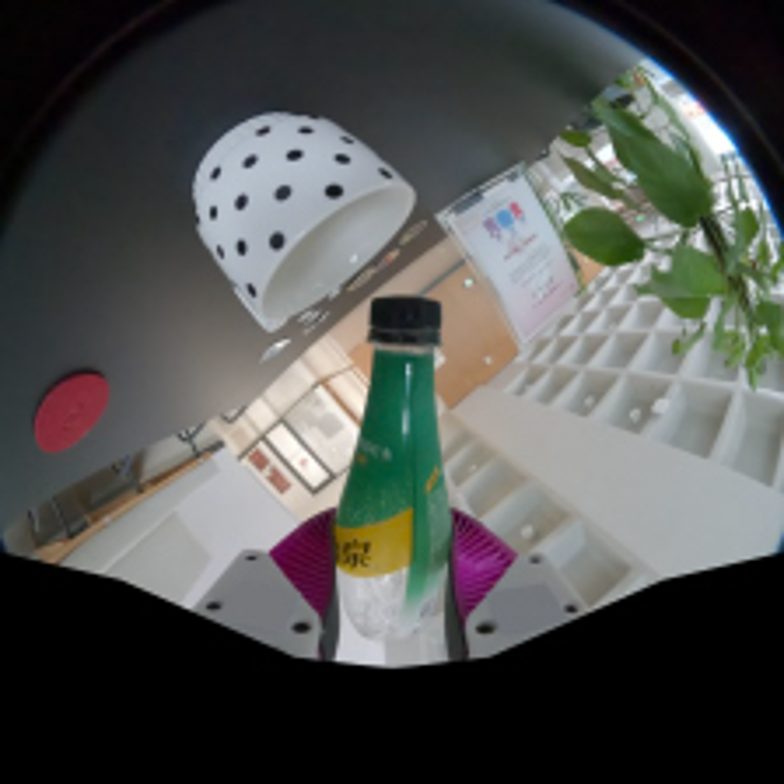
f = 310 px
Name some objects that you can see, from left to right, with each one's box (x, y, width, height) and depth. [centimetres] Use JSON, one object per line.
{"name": "white polka dot cup", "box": [192, 112, 224, 220], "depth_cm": 8.7}
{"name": "framed sign", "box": [262, 424, 70, 70], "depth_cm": 666.2}
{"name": "framed sign", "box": [438, 164, 140, 182], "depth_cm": 49.5}
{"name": "white cubby shelf", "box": [441, 368, 213, 241], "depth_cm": 353.3}

